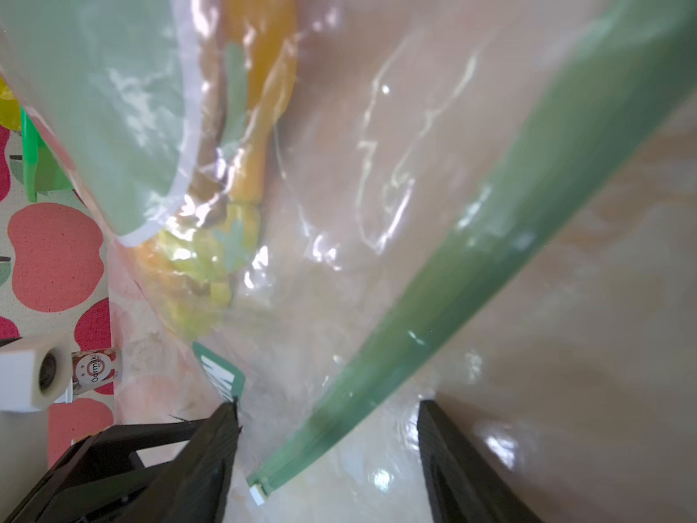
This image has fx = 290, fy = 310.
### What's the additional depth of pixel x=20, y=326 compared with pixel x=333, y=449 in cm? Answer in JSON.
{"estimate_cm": 30.3}

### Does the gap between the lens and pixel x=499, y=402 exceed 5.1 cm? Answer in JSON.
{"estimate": true}

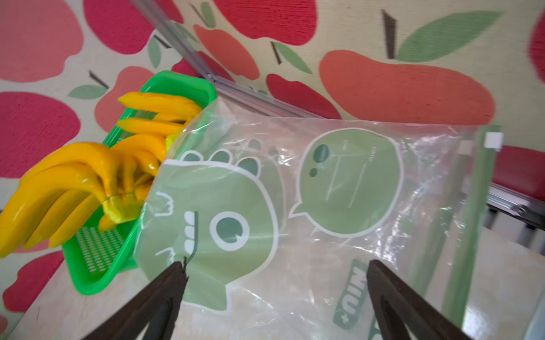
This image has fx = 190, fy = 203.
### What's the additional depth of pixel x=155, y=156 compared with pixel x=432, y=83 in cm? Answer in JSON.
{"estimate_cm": 15.8}

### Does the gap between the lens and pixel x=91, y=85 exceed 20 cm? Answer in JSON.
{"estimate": true}

